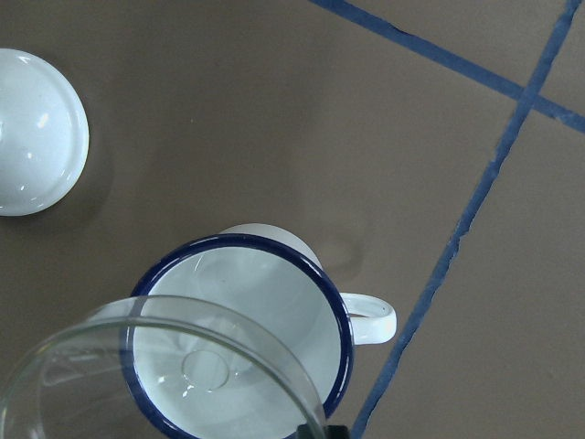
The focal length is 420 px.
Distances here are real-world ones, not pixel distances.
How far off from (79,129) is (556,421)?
0.392 m

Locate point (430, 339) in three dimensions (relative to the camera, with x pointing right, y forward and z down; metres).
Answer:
(0.098, 0.302, 0.084)

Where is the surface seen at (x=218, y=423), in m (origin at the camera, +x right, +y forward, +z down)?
(-0.037, 0.214, 0.102)

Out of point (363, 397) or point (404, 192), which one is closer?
point (404, 192)

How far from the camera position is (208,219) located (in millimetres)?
293

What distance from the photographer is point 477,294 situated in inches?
11.69

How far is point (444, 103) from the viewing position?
11.06 inches

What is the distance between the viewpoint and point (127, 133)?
287mm

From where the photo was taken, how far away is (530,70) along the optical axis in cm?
27.8

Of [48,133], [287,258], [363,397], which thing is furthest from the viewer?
[363,397]

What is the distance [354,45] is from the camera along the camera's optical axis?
0.910ft

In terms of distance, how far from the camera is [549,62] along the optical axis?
27.7cm

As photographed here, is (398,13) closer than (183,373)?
No

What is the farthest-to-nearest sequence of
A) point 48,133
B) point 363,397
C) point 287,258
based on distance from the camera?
point 363,397
point 48,133
point 287,258

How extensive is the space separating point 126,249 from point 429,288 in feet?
0.700

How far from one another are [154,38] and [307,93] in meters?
0.107

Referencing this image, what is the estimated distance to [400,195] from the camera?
289 millimetres

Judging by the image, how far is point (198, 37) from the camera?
27.8 cm

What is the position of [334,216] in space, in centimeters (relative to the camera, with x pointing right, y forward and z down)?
(2.9, 29.1, -0.3)

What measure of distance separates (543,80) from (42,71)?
326 mm

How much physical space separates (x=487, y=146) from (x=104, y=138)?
0.847 feet

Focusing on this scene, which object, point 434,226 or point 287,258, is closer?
point 287,258

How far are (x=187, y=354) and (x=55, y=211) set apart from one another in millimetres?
159
